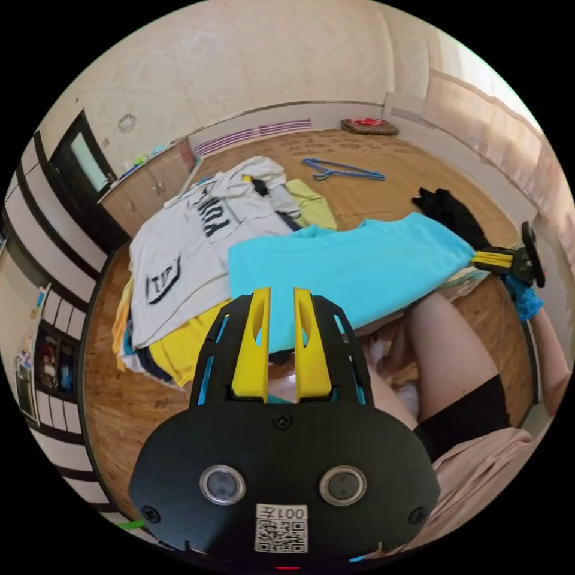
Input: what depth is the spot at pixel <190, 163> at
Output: 114.5 centimetres
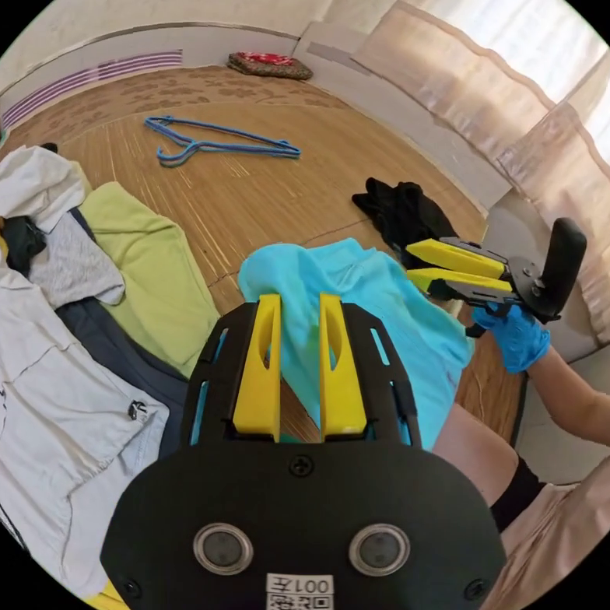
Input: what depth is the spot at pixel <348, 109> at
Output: 94.0 centimetres
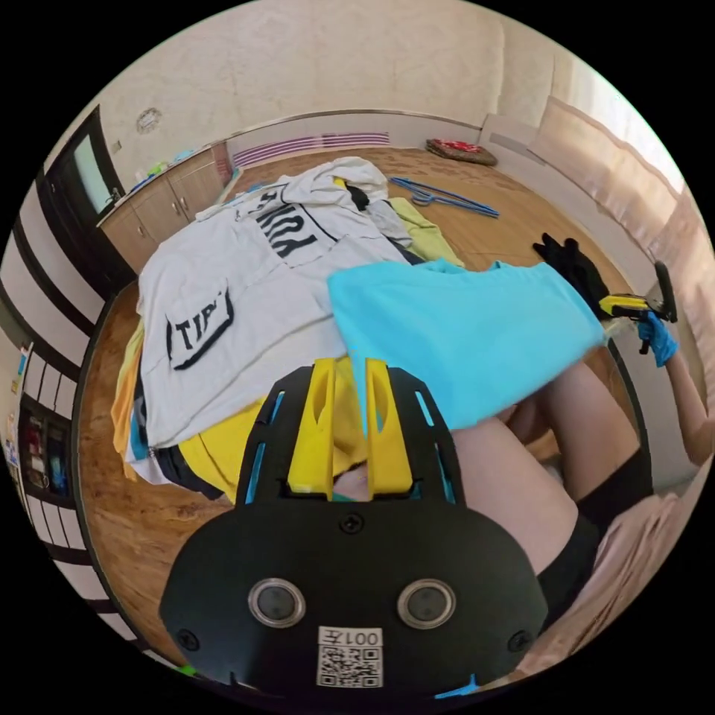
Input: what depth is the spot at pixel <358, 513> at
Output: 4.9 centimetres
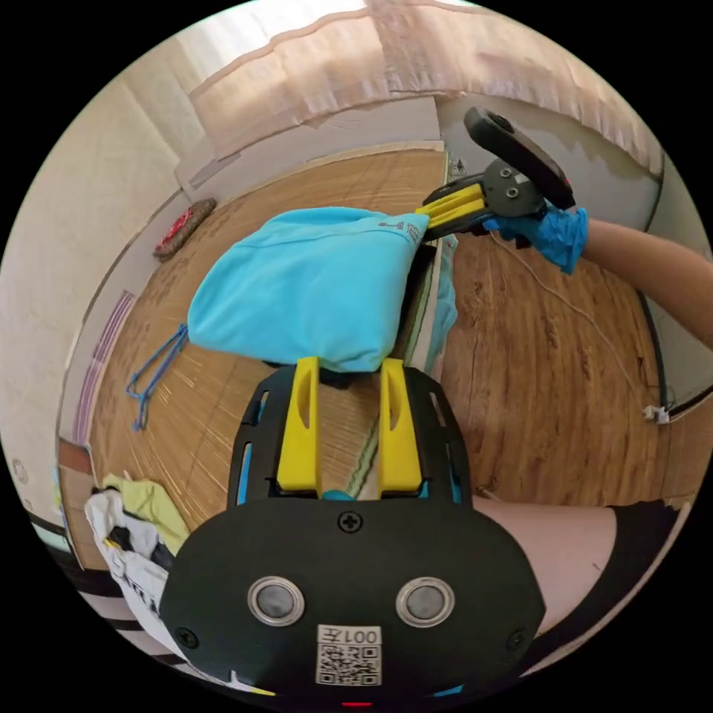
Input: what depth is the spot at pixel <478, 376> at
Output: 68.5 centimetres
